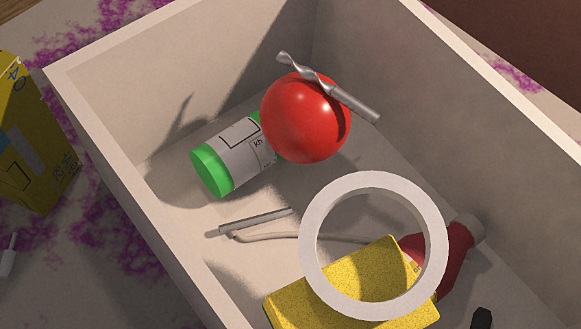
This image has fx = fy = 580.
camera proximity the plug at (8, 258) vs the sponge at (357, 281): The sponge
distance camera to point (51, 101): 0.587 metres
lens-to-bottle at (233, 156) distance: 0.509 metres
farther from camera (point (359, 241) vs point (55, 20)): Point (55, 20)
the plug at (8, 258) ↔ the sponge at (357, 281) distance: 0.307 metres
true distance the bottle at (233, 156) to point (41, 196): 0.173 metres
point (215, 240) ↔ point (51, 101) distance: 0.229 metres
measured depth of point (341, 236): 0.526 metres
